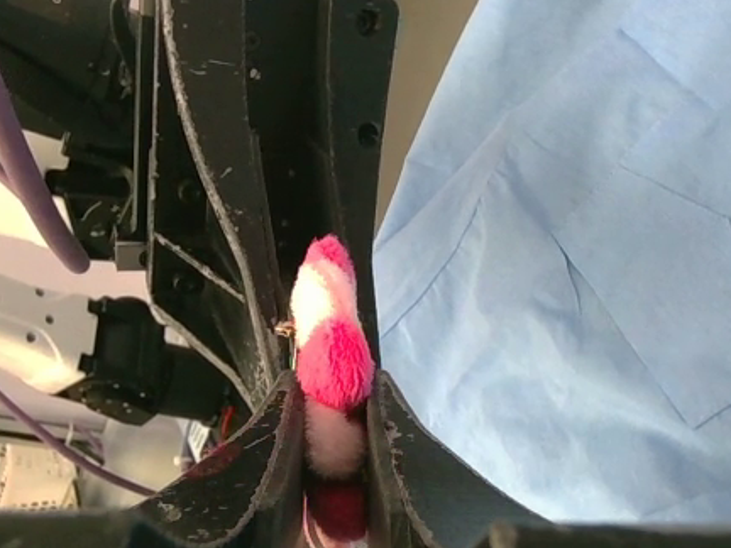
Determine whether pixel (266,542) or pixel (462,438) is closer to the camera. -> Pixel (266,542), it seems.
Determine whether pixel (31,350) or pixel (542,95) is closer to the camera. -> Pixel (542,95), it seems.
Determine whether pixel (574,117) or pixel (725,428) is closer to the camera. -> Pixel (725,428), it seems.
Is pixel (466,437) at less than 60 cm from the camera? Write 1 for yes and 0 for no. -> 1
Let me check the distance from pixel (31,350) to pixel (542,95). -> Straight line: 37.3 cm.
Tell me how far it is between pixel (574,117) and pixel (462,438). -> About 17.2 cm.
